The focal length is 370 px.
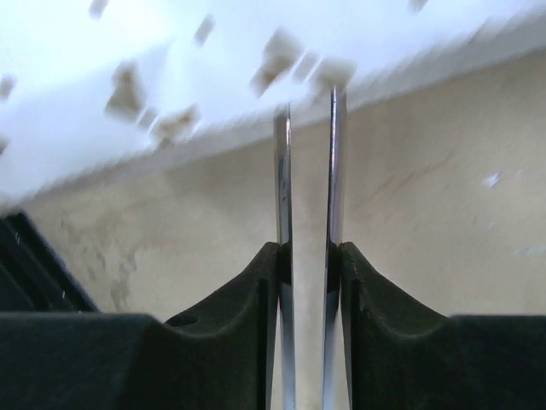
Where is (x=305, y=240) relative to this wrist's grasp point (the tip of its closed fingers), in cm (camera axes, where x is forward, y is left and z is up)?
(4.4, -0.2, -0.1)

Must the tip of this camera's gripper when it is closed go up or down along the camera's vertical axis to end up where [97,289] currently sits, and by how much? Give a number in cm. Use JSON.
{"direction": "down", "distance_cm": 3.2}

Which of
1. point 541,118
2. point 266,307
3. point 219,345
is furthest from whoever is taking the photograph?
point 541,118

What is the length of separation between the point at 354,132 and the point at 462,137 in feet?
0.169

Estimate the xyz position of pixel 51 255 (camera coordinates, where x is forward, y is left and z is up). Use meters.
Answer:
(0.227, 0.128, -0.030)

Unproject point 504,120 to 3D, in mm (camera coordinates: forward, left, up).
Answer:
(160, -108, 40)

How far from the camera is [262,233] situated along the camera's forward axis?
7.76 inches

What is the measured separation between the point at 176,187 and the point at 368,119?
10.5 cm

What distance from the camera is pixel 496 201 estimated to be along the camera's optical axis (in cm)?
16.9

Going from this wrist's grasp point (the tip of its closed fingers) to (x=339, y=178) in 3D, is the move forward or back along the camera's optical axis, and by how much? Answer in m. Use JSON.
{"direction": "forward", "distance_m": 0.032}

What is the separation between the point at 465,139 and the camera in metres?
0.166

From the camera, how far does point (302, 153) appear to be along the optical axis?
7.23 inches

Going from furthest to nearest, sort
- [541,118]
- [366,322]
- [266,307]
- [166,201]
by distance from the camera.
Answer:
[166,201]
[541,118]
[266,307]
[366,322]

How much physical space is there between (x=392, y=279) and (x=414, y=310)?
11.7 centimetres

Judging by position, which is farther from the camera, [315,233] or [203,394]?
[315,233]

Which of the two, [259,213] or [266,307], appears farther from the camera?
[259,213]

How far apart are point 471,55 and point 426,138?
4.0 centimetres

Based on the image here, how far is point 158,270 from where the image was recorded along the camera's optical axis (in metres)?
0.215

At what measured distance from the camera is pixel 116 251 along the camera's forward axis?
0.714 feet

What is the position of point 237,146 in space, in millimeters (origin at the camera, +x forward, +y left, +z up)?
(190, 17, 29)

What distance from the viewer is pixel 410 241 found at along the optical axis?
0.182 metres

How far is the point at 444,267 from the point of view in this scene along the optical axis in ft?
0.593

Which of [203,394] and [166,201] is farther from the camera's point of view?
[166,201]

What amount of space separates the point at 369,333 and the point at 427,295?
13.2 cm

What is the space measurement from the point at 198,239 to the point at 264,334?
4.46 inches

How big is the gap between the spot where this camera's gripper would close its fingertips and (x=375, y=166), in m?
0.058

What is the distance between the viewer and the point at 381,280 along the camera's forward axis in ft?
0.325
